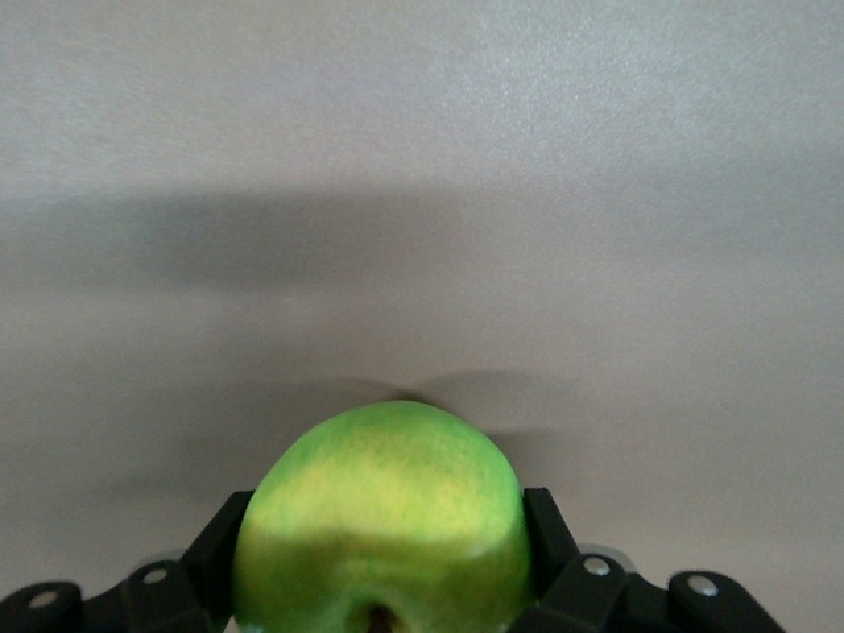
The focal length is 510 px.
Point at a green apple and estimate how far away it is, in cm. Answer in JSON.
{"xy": [383, 526], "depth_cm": 10.8}
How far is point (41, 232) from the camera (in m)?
0.162
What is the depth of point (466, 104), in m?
0.149
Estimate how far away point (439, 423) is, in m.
0.133
